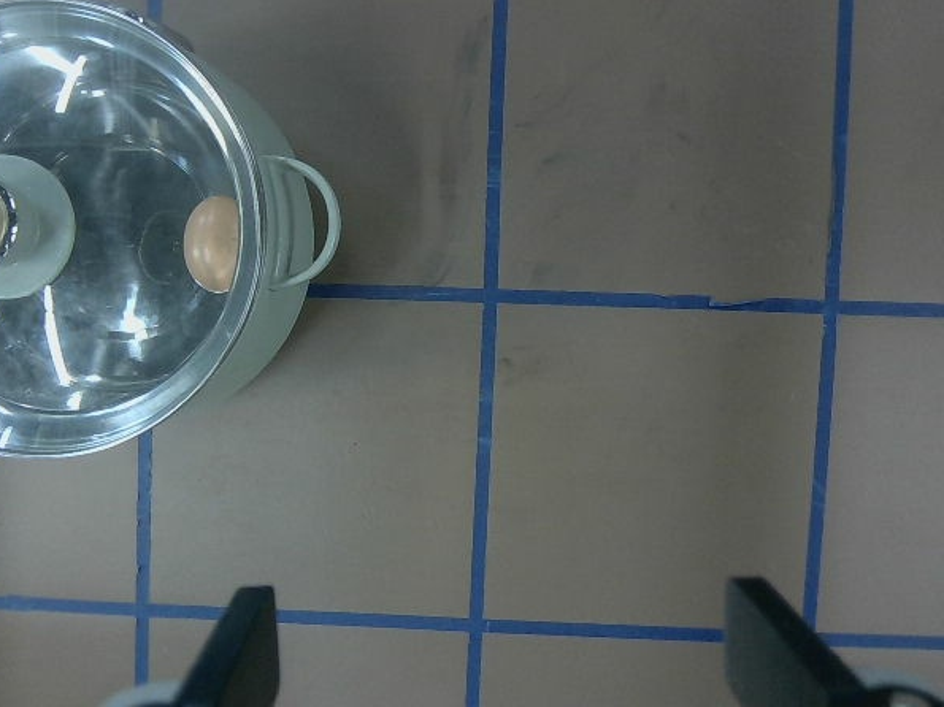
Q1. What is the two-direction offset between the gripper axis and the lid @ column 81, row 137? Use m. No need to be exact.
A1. left: 0.24 m and up: 0.15 m

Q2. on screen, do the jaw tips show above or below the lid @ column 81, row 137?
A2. below

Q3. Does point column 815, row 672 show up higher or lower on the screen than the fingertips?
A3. lower

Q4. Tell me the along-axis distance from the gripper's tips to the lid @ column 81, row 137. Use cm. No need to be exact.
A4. about 32 cm

